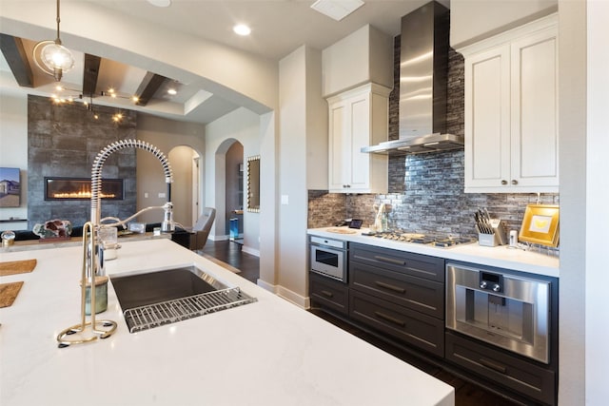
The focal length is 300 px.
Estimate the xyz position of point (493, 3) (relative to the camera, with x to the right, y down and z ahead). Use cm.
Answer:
(136, -143, 214)

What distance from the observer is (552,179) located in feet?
6.39

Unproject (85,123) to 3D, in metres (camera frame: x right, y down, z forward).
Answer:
(-4.73, -1.72, 6.44)

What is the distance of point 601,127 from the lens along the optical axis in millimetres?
1446

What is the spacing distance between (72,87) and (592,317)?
8090mm

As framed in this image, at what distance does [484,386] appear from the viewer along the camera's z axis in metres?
1.98

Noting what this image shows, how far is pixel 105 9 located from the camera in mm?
2633

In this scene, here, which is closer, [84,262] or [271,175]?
[84,262]

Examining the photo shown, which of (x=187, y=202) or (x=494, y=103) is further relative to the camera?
(x=187, y=202)

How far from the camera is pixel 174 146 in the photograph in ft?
25.4

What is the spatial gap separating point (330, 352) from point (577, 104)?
1.76 m

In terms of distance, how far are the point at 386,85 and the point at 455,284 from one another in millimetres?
2144

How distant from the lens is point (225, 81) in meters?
3.35

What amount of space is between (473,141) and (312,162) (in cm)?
163

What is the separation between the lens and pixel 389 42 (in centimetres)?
321

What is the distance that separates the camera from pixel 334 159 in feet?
11.4

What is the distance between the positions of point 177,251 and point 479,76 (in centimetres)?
261

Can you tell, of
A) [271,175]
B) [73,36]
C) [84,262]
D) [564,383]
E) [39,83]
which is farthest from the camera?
[39,83]

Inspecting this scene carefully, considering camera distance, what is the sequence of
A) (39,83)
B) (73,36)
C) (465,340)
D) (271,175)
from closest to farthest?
(465,340) < (73,36) < (271,175) < (39,83)

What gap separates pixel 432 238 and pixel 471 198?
1.61 ft

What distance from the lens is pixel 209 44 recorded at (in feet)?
10.6

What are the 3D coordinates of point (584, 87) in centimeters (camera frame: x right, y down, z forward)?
(141, -58, 150)
